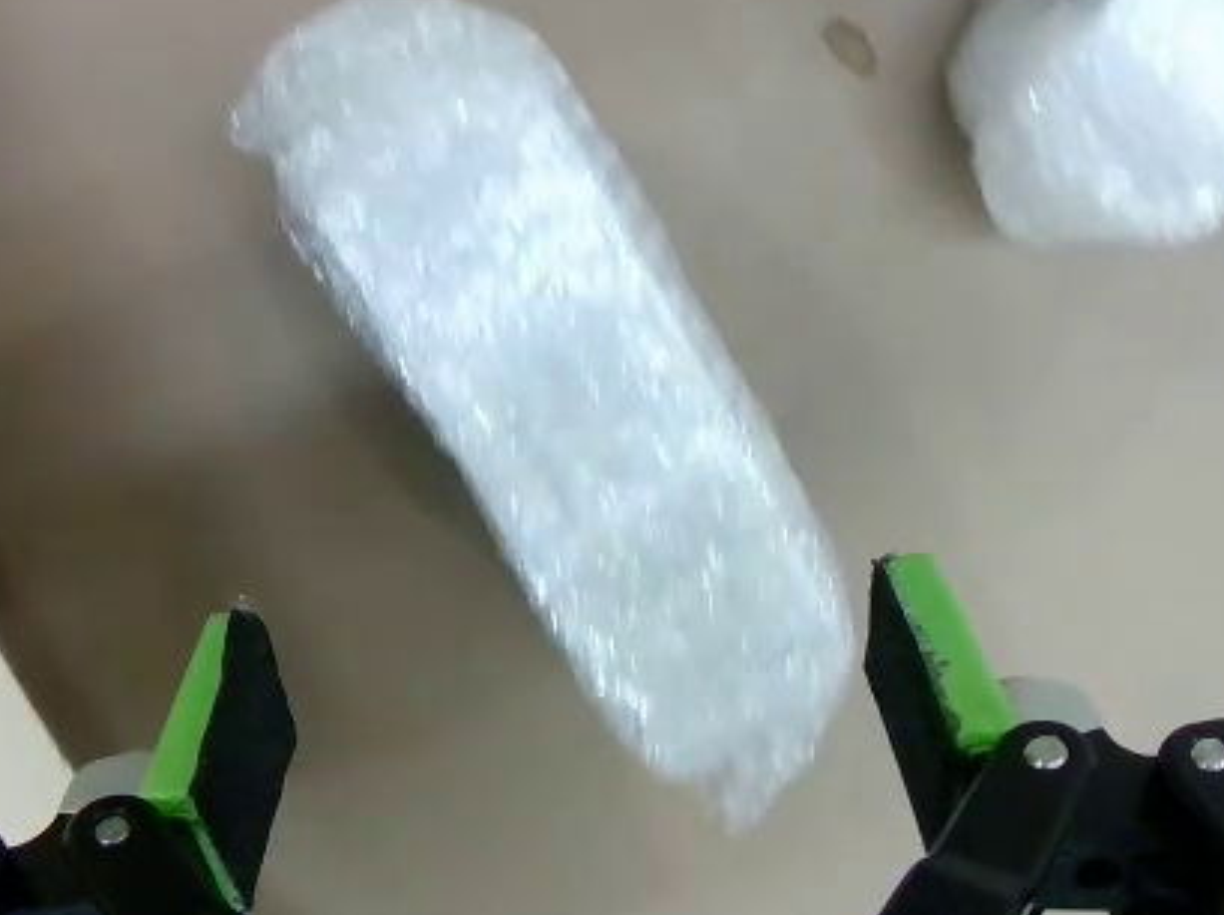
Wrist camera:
(1) Judging by the image, how wide do you think the bubble-wrapped clock at (549,381) is, in cm?
Solution: approximately 5.3 cm
(2) What's the camera's distance to the bubble-wrapped clock at (549,381), in cm?
Solution: approximately 19.4 cm
